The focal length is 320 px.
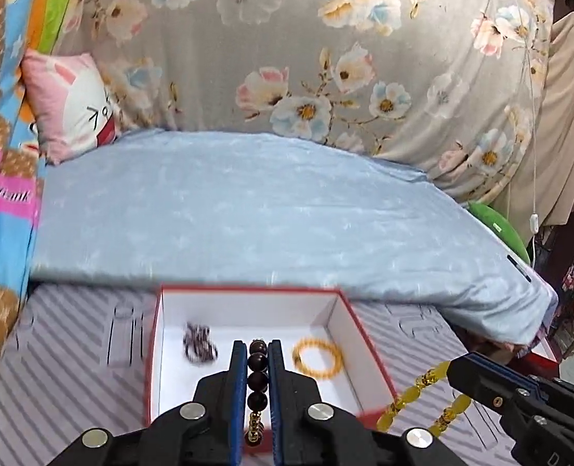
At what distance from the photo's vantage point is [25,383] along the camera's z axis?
226 mm

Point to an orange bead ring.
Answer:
(318, 356)

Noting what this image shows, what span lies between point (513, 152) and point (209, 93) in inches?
47.44

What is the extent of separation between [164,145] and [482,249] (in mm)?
1001

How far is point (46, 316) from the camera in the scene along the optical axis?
319mm

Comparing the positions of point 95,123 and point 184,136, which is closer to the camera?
point 95,123

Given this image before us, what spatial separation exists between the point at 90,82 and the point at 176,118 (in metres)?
0.349

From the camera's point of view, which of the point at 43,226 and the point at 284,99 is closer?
the point at 43,226

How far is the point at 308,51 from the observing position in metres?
0.966

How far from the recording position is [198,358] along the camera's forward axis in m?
0.332

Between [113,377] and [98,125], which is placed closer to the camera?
[113,377]

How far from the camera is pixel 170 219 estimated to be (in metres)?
0.534

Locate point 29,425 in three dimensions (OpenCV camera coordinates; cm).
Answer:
(-24.7, 18.1, 18.9)

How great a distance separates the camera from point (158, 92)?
97.0 cm

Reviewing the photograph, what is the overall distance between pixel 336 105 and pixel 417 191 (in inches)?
17.11

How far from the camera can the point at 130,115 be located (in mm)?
994

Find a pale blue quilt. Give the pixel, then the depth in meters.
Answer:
(256, 210), 0.641 meters

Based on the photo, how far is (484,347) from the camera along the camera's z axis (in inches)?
23.09

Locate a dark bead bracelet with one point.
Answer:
(258, 381)

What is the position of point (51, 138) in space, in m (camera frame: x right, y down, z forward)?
(-0.615, -0.275, 0.658)
